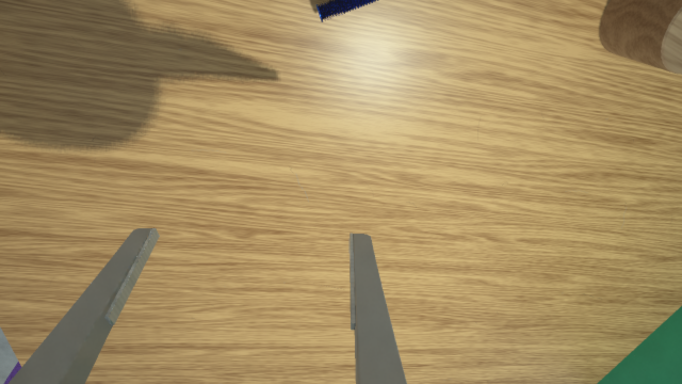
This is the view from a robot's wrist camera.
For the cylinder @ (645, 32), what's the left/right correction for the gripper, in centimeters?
20.4 centimeters right.
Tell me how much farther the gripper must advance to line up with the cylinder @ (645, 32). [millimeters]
About 115 millimeters, forward only.
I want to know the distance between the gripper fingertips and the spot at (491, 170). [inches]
Around 8.4 inches, I'd say.
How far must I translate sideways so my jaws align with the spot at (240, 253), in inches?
About 2.1 inches left, I think.
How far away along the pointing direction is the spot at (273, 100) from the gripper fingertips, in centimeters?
Estimated 11.9 centimeters.
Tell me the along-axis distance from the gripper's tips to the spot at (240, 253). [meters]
Roughly 0.097 meters ahead of the tips.
